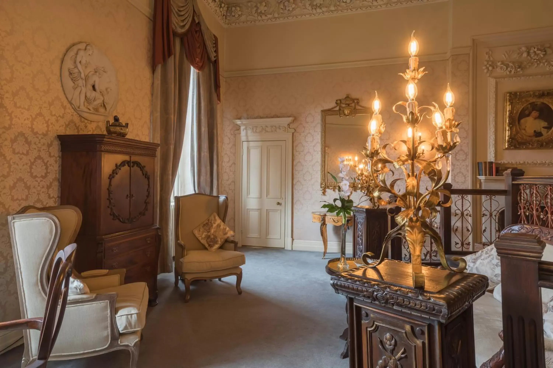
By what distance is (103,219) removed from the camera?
2.95 m

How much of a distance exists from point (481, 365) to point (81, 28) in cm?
418

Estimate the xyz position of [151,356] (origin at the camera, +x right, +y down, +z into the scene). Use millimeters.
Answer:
(-927, 1283, 2473)

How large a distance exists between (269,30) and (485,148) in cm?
451

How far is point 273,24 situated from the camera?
6.56 meters

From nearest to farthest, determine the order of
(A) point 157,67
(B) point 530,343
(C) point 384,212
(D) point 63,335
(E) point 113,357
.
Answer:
(B) point 530,343, (D) point 63,335, (E) point 113,357, (C) point 384,212, (A) point 157,67

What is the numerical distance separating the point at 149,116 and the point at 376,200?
397 centimetres

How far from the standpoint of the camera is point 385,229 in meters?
3.69

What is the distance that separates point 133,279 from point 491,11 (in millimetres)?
6595

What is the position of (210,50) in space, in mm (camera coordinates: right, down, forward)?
(-1123, -2256, 5613)

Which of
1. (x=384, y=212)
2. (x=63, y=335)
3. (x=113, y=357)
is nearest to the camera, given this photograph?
(x=63, y=335)

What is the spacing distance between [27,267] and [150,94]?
297cm

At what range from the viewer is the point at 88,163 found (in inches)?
117

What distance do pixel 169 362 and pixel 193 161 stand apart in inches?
140

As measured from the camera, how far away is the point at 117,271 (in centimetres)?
274

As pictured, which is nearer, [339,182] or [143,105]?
[143,105]

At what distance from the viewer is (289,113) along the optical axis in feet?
21.2

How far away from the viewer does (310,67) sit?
638 centimetres

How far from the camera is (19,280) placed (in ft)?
6.55

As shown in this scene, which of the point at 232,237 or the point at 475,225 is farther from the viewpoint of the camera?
the point at 475,225

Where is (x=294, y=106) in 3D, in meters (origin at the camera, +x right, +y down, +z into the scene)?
(0.35, -1.52, 6.45)

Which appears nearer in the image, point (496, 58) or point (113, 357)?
point (113, 357)

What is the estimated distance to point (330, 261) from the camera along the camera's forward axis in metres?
3.06
